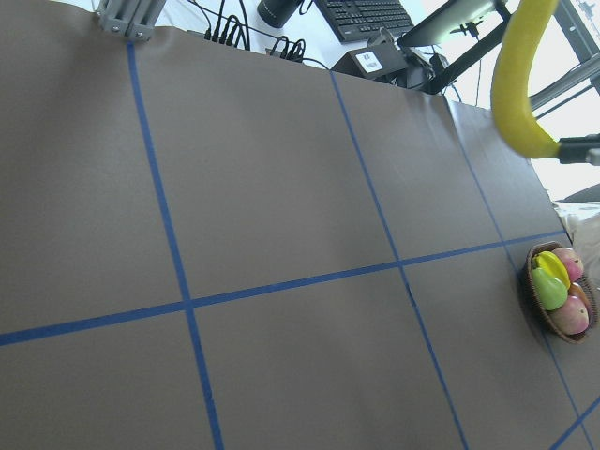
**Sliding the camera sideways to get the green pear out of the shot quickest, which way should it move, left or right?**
left

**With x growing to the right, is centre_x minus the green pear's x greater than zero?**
no

